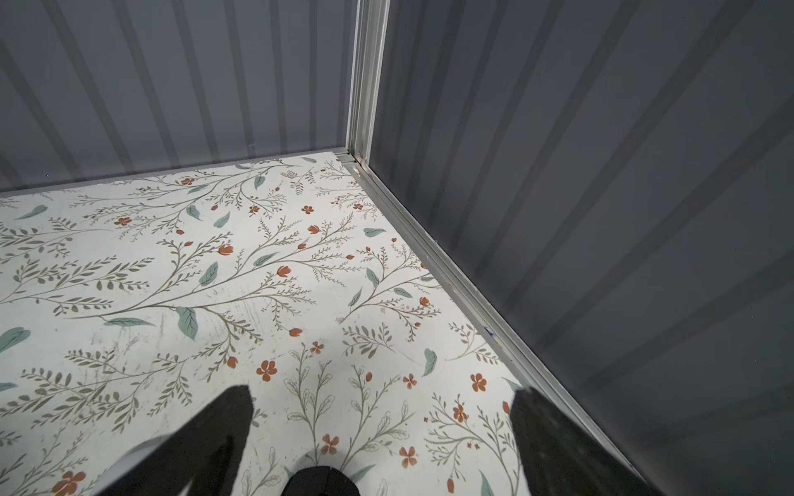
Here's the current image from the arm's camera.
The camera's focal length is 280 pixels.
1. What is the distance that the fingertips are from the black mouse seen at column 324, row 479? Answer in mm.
144 mm.
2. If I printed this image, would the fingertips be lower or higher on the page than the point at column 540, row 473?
Higher.
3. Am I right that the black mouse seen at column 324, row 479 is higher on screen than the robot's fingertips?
No.
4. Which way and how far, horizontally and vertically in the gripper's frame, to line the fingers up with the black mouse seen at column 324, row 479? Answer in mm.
Left by 43 mm / down by 132 mm.
